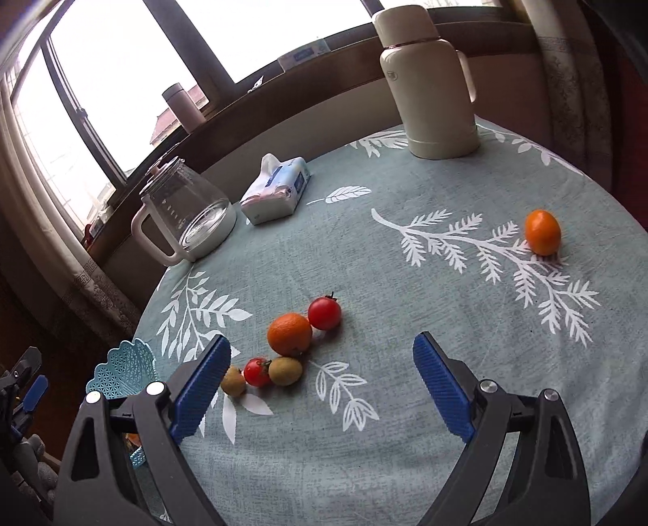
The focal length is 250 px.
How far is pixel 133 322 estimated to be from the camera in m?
0.825

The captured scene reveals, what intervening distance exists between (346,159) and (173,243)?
373 mm

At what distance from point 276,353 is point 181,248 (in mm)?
349

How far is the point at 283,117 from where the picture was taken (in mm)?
543

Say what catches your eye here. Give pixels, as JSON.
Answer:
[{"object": "lone orange", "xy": [543, 232]}]

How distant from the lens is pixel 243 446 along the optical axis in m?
0.169

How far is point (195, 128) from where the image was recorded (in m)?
0.544

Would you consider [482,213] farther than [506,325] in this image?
Yes

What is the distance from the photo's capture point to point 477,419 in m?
0.056

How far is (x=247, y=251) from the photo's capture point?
1.202 feet

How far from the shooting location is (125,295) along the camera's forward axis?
89.7cm

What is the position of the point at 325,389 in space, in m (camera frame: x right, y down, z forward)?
(0.002, 0.097, 0.180)

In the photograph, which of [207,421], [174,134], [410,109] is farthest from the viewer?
[174,134]

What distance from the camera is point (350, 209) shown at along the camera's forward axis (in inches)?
12.55

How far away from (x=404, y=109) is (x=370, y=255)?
0.244 meters

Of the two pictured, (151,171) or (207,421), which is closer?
(207,421)

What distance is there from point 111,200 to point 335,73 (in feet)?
3.087

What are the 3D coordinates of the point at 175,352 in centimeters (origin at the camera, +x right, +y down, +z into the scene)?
(-20.8, 12.1, 29.4)
